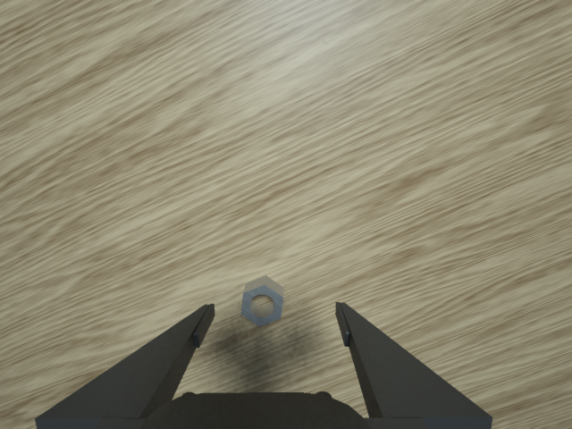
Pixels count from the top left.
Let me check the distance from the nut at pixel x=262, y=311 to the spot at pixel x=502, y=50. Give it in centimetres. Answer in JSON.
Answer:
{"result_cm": 31.7}
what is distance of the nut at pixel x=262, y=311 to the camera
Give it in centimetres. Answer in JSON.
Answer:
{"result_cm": 27.9}
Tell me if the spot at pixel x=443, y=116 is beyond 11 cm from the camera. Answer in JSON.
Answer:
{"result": true}
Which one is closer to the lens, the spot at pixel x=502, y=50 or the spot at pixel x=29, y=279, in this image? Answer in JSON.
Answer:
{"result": "spot at pixel x=502, y=50"}
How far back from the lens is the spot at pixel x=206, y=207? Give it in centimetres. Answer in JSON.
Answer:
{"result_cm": 26.6}
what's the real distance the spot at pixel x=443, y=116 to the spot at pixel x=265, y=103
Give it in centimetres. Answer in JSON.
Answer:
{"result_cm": 15.8}
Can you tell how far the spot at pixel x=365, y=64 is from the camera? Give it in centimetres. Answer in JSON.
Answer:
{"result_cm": 24.0}
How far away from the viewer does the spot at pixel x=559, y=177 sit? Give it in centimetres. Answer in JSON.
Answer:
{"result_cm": 26.3}
